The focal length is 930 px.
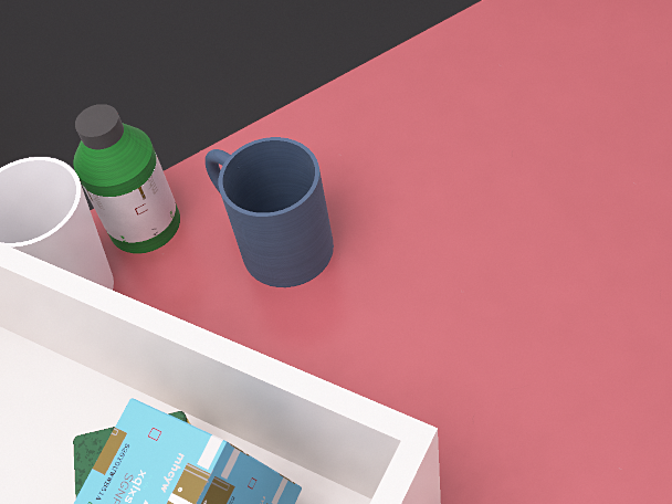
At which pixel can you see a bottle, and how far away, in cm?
[124,181], 64.3 cm

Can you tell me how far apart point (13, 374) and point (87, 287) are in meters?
0.151

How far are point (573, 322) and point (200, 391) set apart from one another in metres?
0.258

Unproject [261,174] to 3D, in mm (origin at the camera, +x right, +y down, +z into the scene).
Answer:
(-54, -56, 671)

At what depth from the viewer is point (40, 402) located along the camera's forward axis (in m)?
0.642

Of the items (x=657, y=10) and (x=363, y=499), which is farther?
(x=657, y=10)

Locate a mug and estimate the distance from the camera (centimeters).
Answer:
(272, 187), 68.6 centimeters

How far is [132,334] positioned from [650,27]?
0.518 meters

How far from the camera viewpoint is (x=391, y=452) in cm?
49.4

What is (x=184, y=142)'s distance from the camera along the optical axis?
1685 millimetres

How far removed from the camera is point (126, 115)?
1739 mm

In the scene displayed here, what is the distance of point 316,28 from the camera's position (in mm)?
1821

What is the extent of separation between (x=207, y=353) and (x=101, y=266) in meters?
0.182

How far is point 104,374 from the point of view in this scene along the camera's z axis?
2.122 ft

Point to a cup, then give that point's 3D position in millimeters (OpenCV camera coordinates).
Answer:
(37, 209), at (-213, -30, 661)

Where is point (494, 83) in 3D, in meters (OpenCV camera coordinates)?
(0.132, -0.141, 0.772)

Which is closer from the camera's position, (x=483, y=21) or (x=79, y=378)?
(x=79, y=378)

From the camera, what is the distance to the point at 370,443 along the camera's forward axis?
0.498 metres

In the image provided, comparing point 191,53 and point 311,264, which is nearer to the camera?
point 311,264

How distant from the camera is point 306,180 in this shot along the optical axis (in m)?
0.669
